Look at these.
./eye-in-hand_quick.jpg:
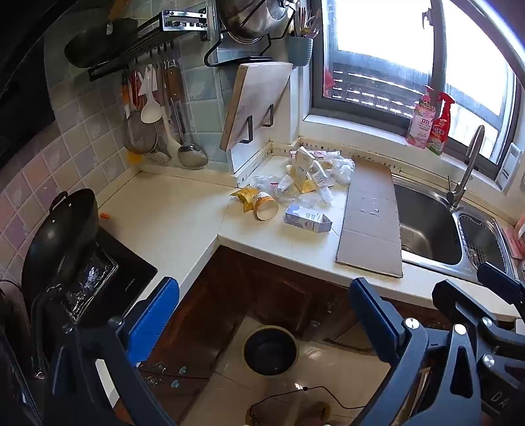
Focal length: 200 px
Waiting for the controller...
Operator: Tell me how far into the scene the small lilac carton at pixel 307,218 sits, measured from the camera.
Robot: About 46.1 cm.
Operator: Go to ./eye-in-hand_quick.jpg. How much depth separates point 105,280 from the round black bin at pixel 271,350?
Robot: About 49.7 cm.
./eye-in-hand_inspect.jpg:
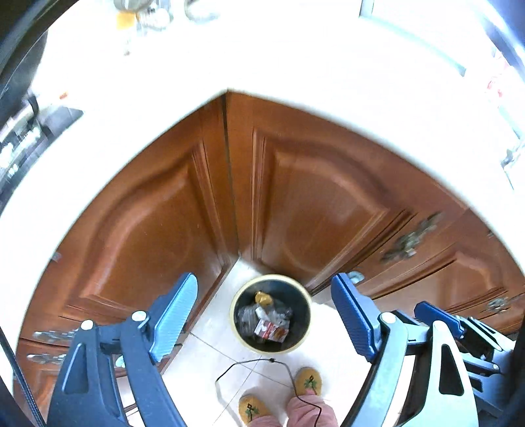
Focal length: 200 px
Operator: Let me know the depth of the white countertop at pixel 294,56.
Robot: About 17.6 cm.
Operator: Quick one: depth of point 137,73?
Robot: About 16.8 cm.
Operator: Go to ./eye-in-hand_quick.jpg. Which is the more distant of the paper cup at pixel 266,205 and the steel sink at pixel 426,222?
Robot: The steel sink.
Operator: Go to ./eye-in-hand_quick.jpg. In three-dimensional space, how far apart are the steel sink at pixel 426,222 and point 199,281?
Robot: About 87.2 cm.
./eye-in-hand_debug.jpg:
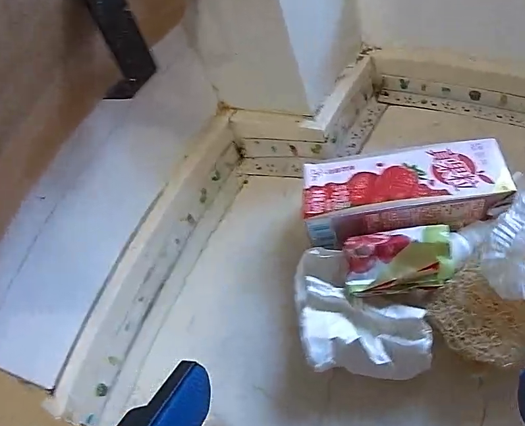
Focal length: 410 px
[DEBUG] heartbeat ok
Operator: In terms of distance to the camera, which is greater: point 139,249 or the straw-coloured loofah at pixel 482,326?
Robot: Point 139,249.
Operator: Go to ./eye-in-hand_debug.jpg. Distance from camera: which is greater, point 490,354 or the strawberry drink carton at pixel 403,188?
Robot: The strawberry drink carton at pixel 403,188.
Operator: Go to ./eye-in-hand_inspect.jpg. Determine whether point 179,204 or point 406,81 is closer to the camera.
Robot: Point 406,81.
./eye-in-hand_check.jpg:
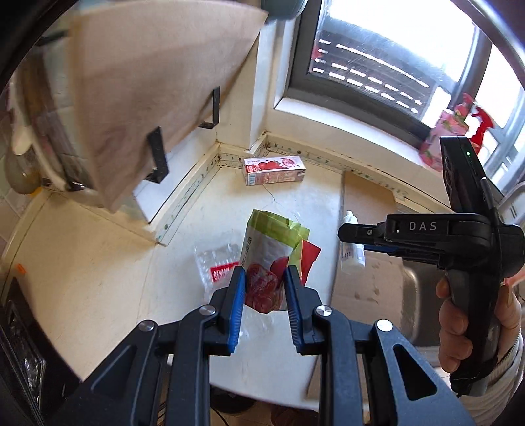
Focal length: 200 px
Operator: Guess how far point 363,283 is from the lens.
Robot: About 32.6 cm.
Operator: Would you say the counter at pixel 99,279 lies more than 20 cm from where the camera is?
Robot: Yes.
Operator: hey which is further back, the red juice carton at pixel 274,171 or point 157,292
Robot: The red juice carton at pixel 274,171.
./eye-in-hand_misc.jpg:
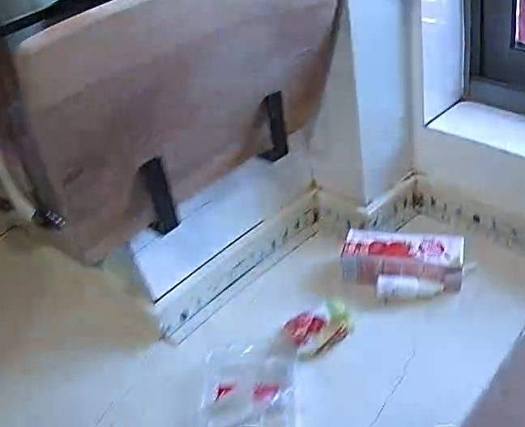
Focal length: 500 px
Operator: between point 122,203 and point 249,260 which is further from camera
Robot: Point 249,260.
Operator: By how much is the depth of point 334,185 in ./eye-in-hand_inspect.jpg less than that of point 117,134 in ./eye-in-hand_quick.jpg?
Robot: 34.0 cm.
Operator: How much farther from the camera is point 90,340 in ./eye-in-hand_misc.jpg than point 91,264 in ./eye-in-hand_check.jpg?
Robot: 27.7 cm.
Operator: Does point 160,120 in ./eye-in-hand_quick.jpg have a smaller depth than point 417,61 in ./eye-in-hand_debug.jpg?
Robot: No.
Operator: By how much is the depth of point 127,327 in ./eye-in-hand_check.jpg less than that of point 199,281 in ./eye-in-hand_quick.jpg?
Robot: 25.3 cm.
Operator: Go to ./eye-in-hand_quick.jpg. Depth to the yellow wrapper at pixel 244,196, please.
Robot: About 52.7 cm.
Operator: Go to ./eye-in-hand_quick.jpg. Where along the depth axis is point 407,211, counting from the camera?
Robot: About 66.8 cm.
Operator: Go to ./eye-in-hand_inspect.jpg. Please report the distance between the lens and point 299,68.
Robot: About 18.2 cm.
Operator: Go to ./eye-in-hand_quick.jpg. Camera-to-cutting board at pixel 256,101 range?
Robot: About 44.9 cm.
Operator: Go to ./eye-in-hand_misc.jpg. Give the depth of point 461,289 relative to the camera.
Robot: About 51.4 cm.
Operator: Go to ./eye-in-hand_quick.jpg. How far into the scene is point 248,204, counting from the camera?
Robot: About 52.5 cm.
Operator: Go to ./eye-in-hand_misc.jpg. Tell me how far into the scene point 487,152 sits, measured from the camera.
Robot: About 55.2 cm.
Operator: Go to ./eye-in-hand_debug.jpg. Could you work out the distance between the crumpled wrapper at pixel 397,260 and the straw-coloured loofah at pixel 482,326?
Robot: About 6.1 cm.
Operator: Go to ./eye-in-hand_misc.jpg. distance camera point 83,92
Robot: About 32.3 cm.
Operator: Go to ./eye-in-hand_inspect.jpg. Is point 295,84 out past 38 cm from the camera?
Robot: No.
